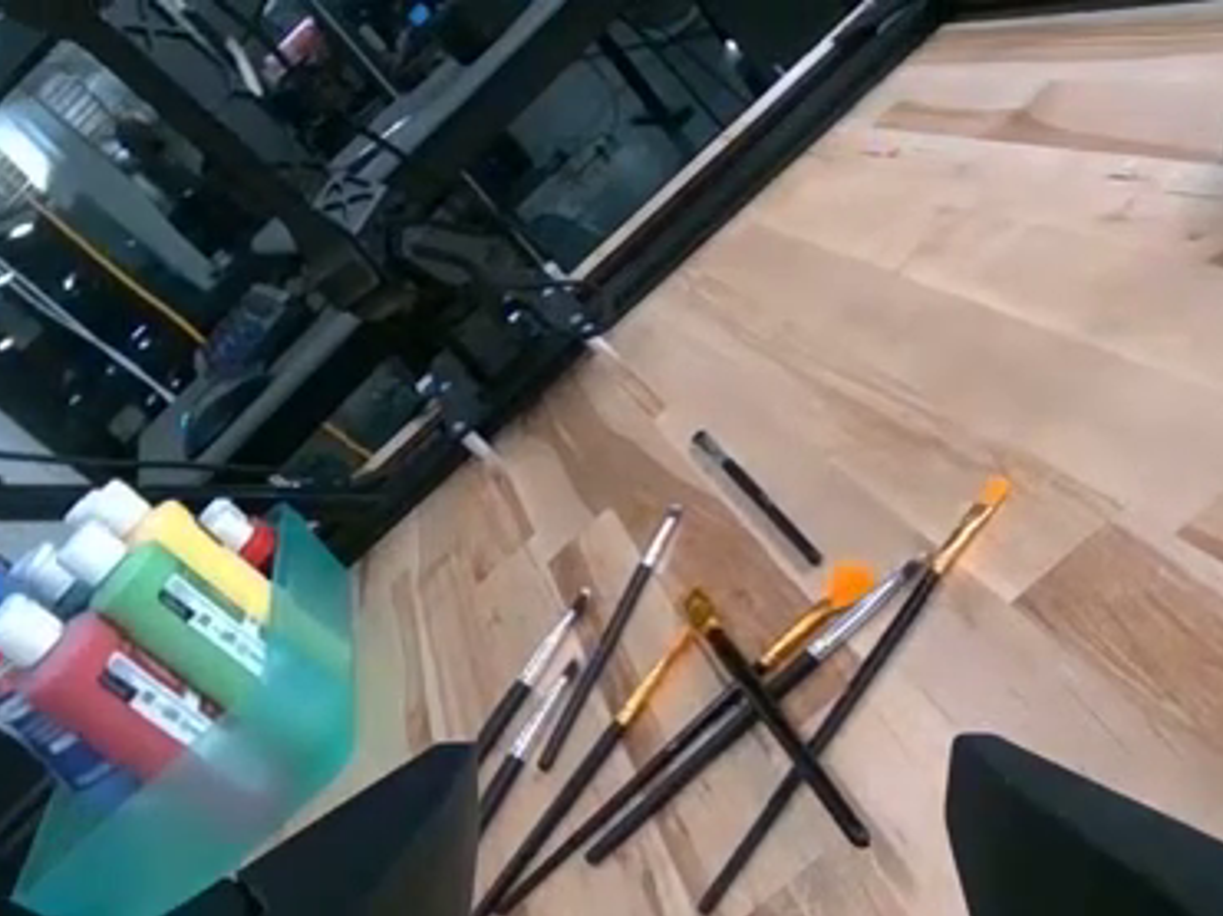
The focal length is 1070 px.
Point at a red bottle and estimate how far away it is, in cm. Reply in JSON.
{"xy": [93, 680], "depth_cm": 50.4}
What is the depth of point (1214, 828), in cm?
23.5
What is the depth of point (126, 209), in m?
3.475
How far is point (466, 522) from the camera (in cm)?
66.9
